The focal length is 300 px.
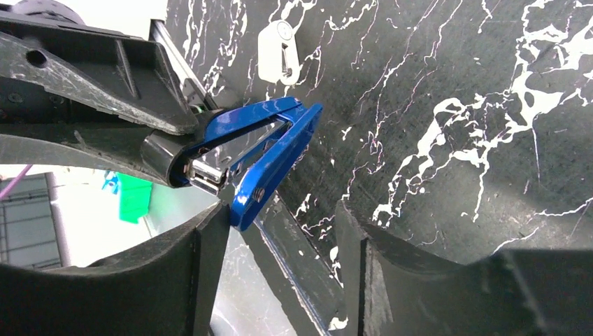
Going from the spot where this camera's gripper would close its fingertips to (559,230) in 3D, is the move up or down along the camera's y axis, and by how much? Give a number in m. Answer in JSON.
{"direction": "down", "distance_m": 0.019}

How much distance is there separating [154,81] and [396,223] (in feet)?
0.71

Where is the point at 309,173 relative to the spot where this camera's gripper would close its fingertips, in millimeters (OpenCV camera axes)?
(22, -14, 195)

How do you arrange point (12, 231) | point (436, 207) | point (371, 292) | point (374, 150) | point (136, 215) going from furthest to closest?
point (12, 231), point (136, 215), point (374, 150), point (436, 207), point (371, 292)

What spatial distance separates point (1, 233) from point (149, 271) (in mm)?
2796

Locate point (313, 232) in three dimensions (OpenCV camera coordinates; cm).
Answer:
(1.9, 7.1, 35.0)

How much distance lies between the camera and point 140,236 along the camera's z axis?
37.02 inches

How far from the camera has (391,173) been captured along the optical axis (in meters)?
0.27

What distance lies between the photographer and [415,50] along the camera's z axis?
23.6 centimetres

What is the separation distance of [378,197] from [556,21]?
170 millimetres

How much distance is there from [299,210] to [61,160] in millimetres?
243

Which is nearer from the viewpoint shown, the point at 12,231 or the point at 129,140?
the point at 129,140

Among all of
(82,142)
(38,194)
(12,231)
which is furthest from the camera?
(38,194)

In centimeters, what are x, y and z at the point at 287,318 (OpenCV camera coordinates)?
(-1.4, 20.1, 41.1)

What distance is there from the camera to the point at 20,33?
5.85 inches

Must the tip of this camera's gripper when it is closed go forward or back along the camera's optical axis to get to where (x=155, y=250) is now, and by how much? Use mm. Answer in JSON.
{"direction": "back", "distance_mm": 65}

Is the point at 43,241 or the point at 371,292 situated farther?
the point at 43,241

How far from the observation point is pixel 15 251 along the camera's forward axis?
198.7 cm

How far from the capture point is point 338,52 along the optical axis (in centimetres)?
29.3

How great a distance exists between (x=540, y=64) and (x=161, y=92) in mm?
224

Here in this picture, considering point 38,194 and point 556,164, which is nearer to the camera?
point 556,164

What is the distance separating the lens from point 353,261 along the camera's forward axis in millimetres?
102

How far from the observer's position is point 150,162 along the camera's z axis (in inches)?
6.02

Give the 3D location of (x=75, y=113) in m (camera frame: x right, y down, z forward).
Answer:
(-0.137, -0.036, 0.185)

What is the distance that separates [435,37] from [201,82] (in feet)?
1.32

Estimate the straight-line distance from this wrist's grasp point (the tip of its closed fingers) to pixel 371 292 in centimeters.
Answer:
7.6

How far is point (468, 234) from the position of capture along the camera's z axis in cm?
22.4
